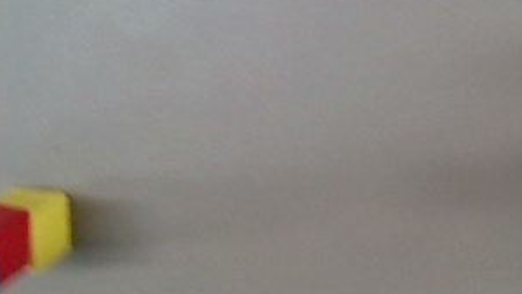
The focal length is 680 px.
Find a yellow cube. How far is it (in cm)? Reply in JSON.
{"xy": [47, 204], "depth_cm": 53.1}
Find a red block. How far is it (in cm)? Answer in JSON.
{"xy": [4, 225], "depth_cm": 48.2}
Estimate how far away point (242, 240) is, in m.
0.541
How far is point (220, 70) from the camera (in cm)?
51.1
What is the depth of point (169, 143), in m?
0.530
